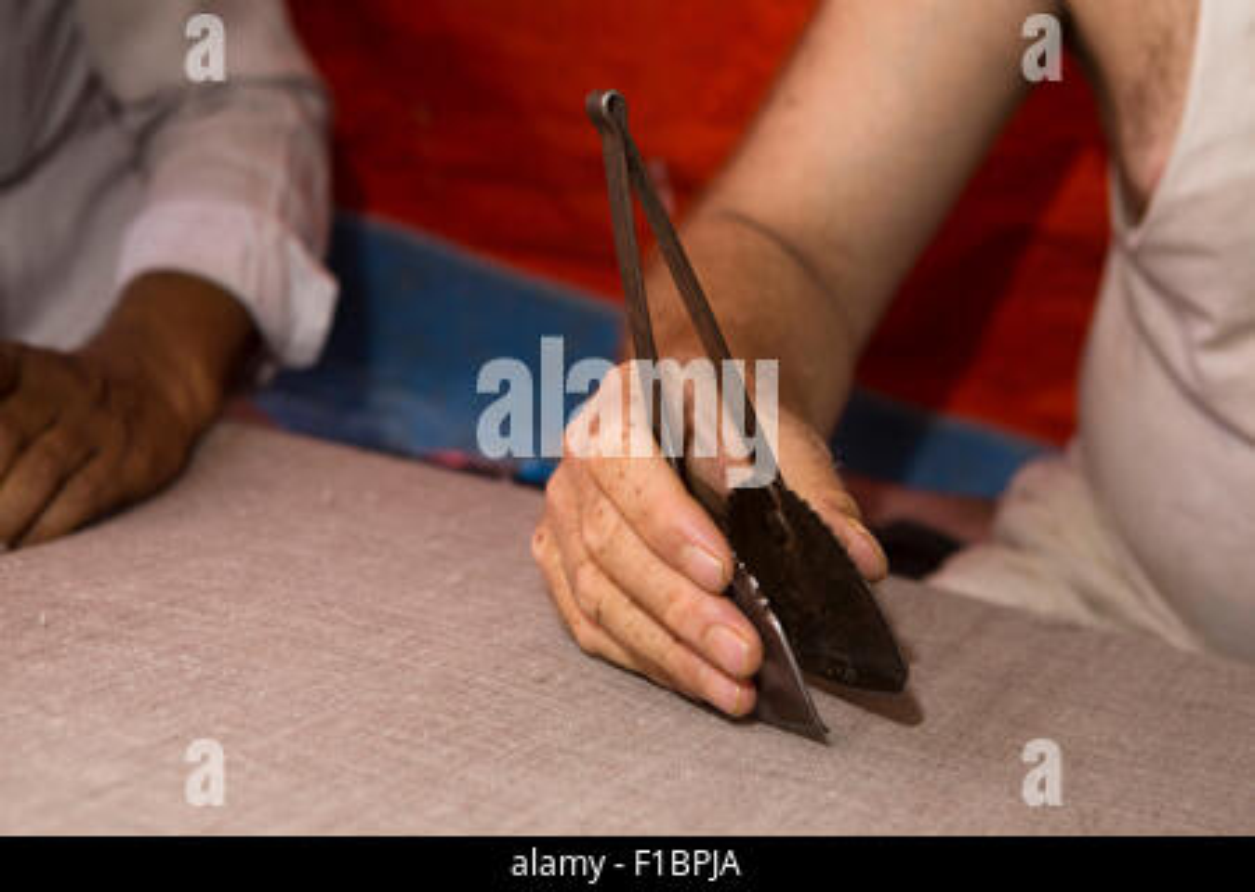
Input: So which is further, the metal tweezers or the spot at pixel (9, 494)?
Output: the spot at pixel (9, 494)
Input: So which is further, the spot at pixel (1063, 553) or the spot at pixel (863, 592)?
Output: the spot at pixel (1063, 553)
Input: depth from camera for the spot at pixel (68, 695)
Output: 63.0cm
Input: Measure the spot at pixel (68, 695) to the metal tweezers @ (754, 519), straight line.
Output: 20.8cm
